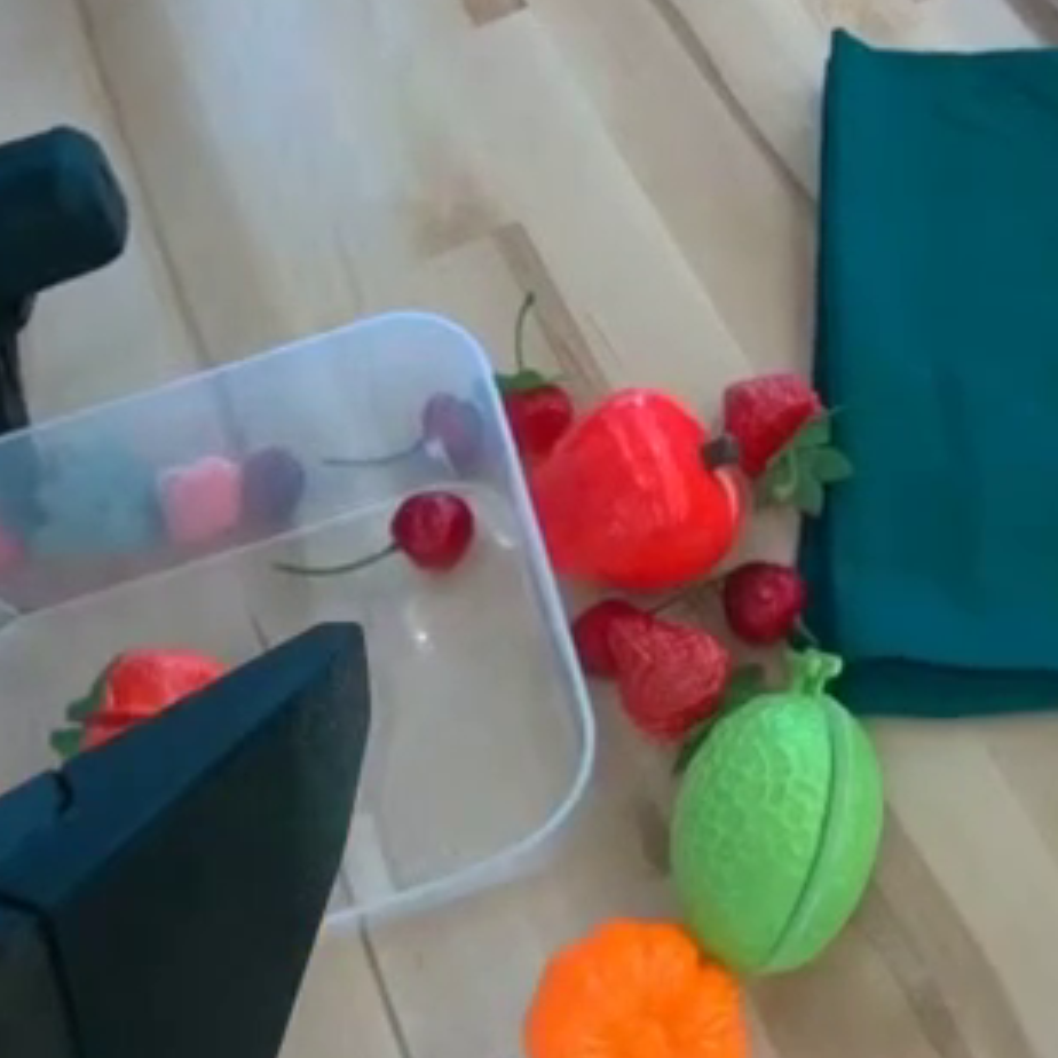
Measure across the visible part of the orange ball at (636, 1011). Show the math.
True size ≈ 5.0 cm
Edges: (530, 1011), (743, 1011)
Size in pixels = 743 - 530 = 213 px
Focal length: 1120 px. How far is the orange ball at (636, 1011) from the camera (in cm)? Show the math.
Depth = focal length * true size / size in pixels = 1120 * 5.0 / 213 = 26.3 cm
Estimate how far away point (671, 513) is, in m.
0.299
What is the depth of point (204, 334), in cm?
38.6
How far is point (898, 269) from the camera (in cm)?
36.4
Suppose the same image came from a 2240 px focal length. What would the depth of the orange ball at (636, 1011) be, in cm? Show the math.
Depth = focal length * true size / size in pixels = 2240 * 5.0 / 213 = 52.6 cm
